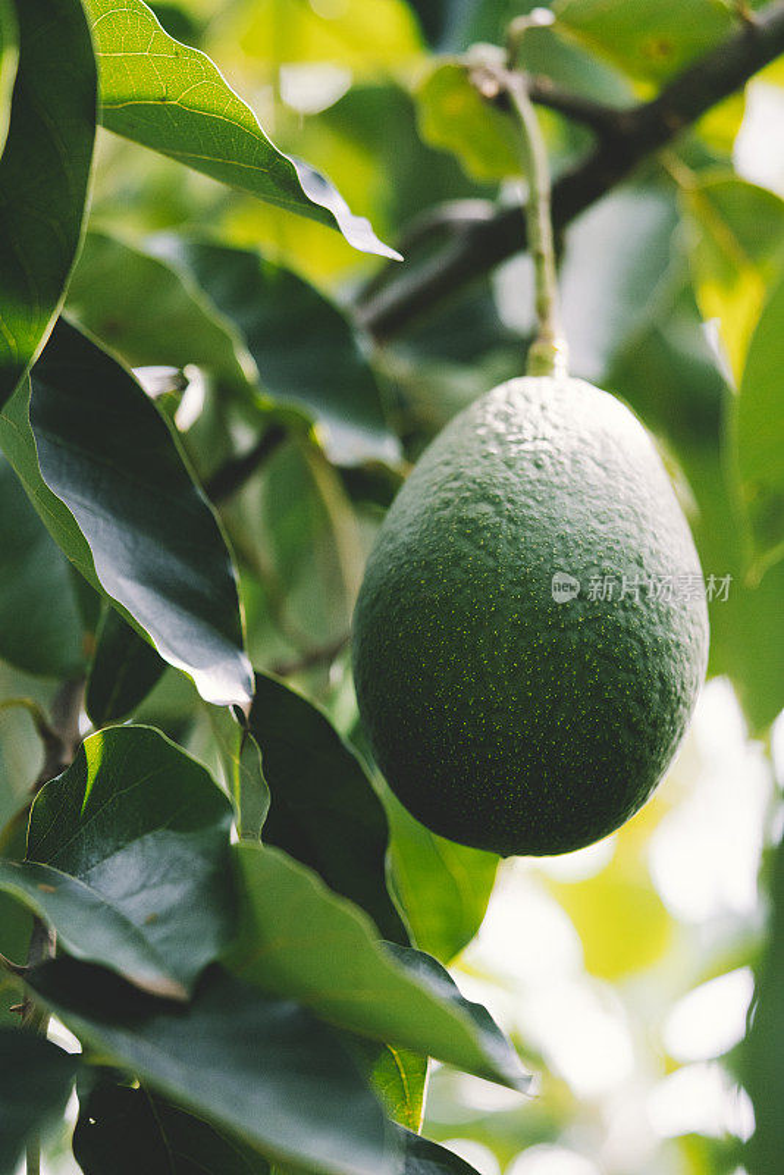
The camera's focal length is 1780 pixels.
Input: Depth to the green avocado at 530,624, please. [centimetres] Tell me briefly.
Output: Roughly 36.0 cm.
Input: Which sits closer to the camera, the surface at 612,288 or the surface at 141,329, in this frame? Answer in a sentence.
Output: The closer one is the surface at 141,329.
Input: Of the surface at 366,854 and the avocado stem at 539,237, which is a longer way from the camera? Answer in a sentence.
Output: The avocado stem at 539,237 is farther.
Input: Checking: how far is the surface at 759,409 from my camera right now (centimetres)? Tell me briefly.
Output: Maybe 45.4 cm.
